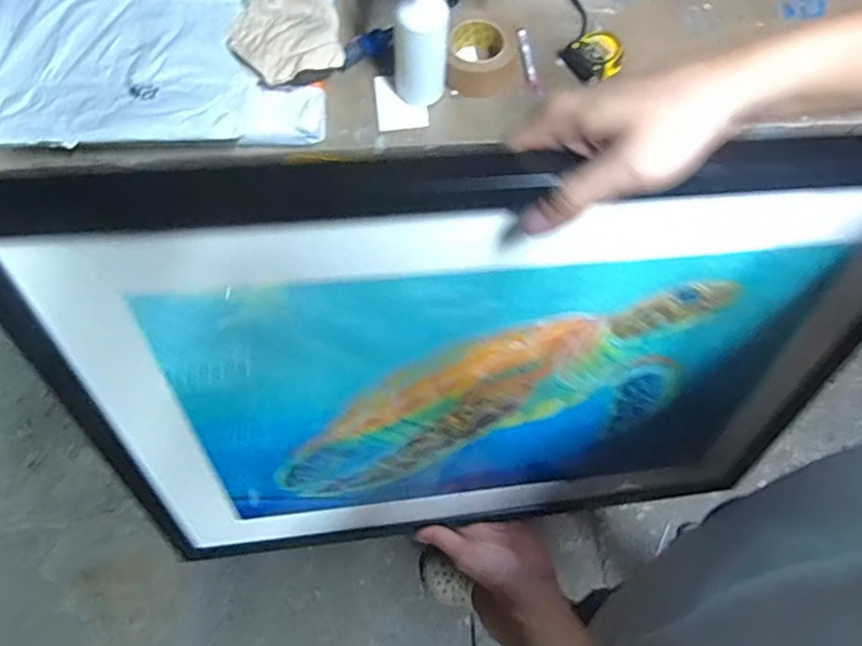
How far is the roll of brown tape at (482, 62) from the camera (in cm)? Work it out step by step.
Edges: (481, 17), (481, 97)
Physical span ≈ 11.6 cm
Span in pixels = 97 − 17 = 80 px
Focal length ≈ 590 px
Distance = focal length × physical span / span in pixels = 590 × 11.6 / 80 = 85.5 cm
